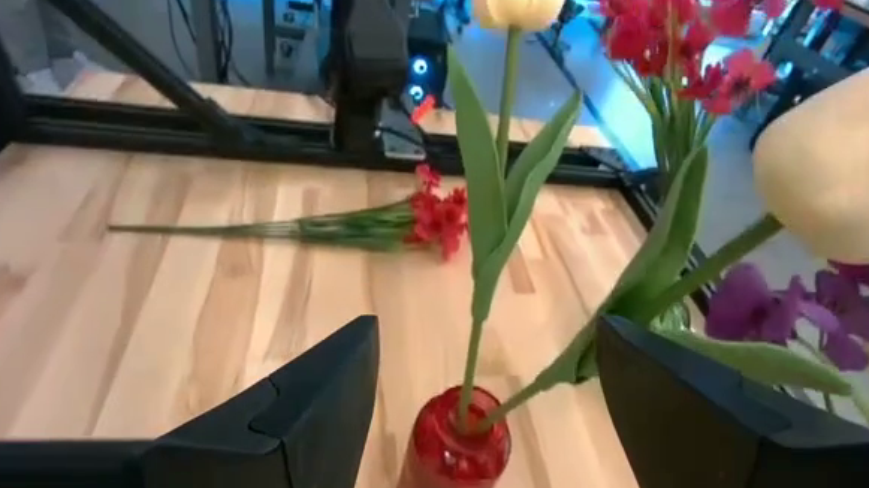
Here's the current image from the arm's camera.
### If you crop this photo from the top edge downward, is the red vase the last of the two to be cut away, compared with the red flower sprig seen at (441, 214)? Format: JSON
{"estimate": "yes"}

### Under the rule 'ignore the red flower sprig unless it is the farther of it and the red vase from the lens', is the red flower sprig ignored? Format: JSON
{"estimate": "no"}

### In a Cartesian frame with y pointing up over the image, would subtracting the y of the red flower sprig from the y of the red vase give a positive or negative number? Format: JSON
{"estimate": "negative"}

